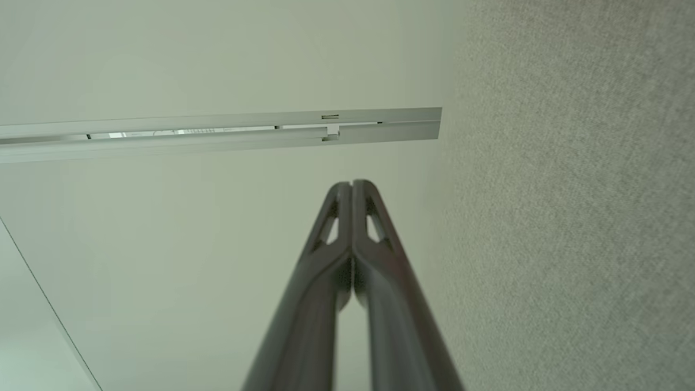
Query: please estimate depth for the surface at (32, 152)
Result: 78.9 centimeters
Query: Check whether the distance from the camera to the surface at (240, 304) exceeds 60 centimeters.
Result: yes
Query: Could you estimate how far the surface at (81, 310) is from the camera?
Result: 104.8 centimeters
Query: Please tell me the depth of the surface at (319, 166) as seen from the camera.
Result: 85.3 centimeters
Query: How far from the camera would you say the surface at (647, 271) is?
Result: 15.9 centimeters
